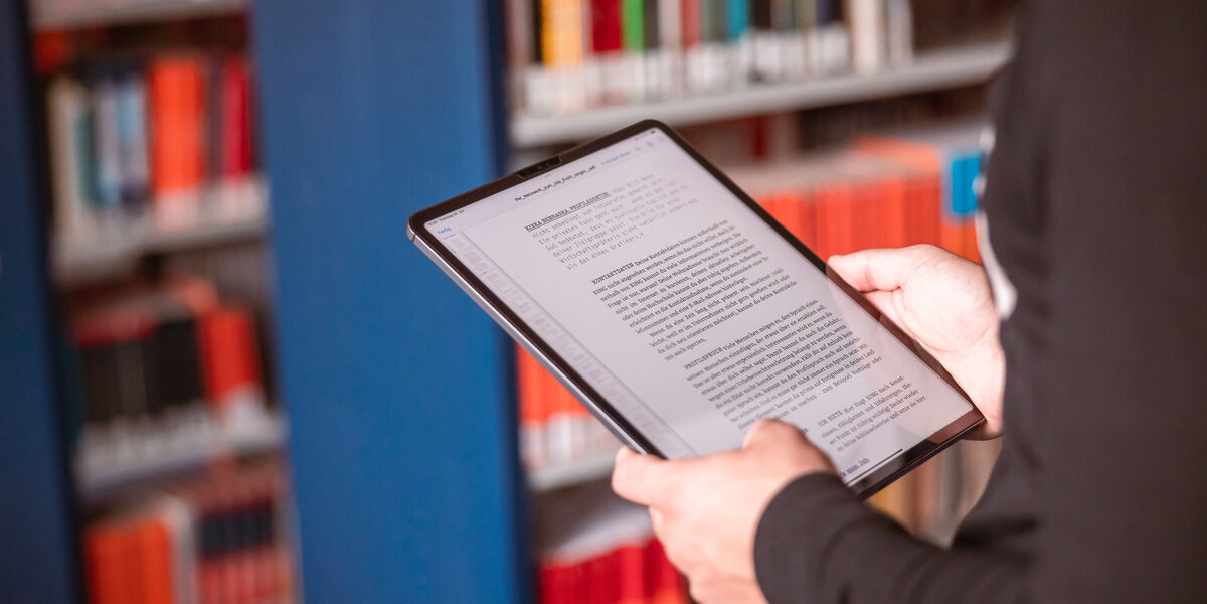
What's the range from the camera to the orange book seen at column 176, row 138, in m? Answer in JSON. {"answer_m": 2.21}
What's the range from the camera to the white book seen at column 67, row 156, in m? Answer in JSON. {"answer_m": 2.14}
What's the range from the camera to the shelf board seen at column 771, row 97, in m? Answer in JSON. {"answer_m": 2.10}
